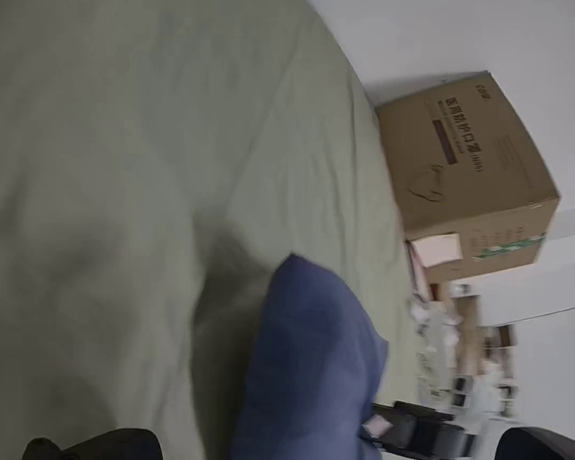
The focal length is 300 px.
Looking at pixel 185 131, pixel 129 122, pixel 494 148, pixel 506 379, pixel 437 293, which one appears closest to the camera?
pixel 129 122

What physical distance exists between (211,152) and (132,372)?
0.448ft

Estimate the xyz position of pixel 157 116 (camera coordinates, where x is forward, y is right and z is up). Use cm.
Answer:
(15.8, -7.4, 6.6)

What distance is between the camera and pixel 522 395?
208.9 cm

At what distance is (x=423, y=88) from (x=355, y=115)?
0.581 m

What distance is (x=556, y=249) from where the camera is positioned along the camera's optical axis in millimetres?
1856

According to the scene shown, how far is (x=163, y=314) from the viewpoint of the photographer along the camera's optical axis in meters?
0.125

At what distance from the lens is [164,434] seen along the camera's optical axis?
0.325 ft

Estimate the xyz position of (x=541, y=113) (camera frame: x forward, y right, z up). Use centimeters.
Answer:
(100.7, 111.3, 61.4)

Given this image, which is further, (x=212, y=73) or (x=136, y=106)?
(x=212, y=73)

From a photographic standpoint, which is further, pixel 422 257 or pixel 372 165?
pixel 422 257

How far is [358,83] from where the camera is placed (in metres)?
0.983

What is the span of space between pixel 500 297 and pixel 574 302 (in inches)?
33.89

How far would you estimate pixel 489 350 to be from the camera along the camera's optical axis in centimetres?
215.9

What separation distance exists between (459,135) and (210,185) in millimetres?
971

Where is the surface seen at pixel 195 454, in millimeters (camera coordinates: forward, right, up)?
(106, -45, -97)

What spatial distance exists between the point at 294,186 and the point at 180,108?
13.0 cm

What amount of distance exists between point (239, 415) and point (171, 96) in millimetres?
190

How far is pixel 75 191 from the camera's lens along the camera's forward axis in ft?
0.350

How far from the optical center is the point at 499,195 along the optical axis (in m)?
0.725

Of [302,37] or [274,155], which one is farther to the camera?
[302,37]

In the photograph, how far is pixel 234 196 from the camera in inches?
7.76

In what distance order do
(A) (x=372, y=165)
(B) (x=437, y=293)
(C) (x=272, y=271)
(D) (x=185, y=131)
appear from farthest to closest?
1. (B) (x=437, y=293)
2. (A) (x=372, y=165)
3. (C) (x=272, y=271)
4. (D) (x=185, y=131)
